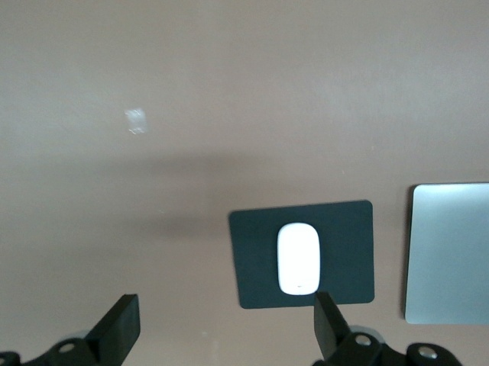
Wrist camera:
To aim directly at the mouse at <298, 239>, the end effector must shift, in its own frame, down.
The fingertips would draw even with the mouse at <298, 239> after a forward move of 25.5 cm.
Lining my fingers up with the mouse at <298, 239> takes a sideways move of 8.3 cm to the right.
